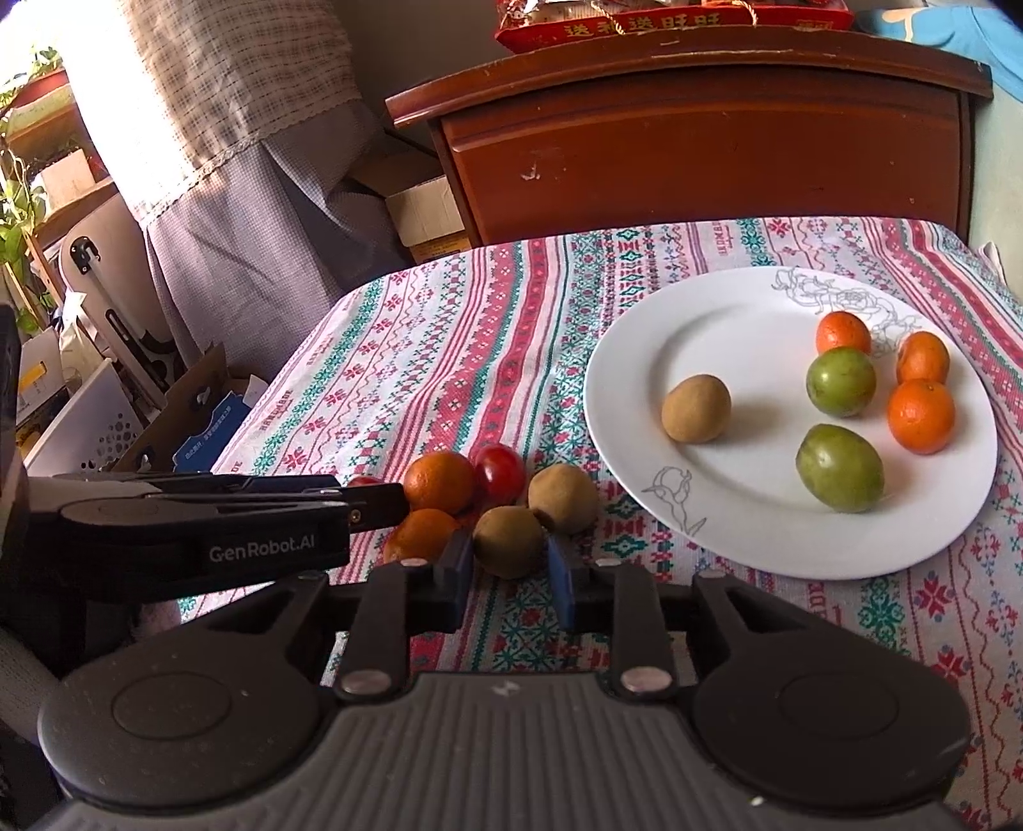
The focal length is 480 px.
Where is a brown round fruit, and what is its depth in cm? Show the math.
Position in the image: (507, 540)
Opposite edges: (508, 506), (512, 579)
Size in pixels = sqrt((512 - 508)^2 + (579 - 506)^2) = 73 px
True size: about 2.6 cm
Distance = focal length * true size / size in pixels = 480 * 2.6 / 73 = 17.1 cm
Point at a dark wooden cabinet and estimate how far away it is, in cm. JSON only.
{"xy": [704, 147], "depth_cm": 28.4}
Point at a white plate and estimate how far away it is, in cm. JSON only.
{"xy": [736, 512], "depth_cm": 15.3}
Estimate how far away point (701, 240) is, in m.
0.310
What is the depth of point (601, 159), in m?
0.315
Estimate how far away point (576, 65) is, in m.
0.255
